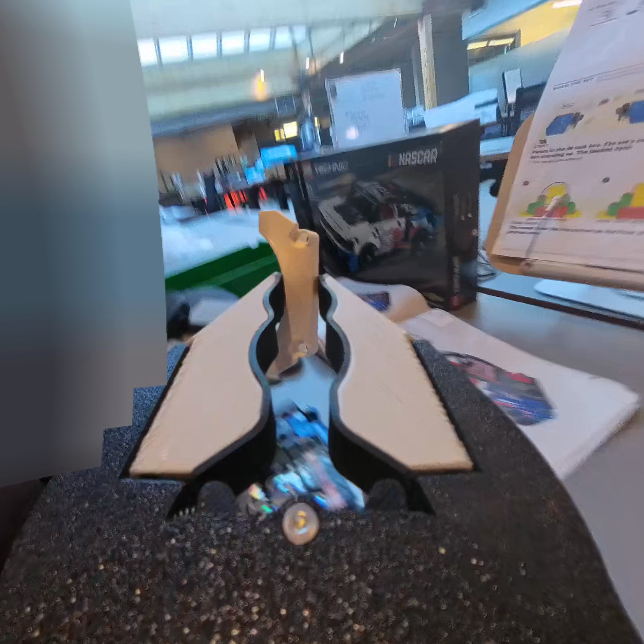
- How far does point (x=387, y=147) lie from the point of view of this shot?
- 48.4 centimeters.
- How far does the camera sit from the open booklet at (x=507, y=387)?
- 37.4 centimeters.
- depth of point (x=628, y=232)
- 39.1 centimeters.
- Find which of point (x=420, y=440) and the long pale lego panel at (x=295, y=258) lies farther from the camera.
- The long pale lego panel at (x=295, y=258).
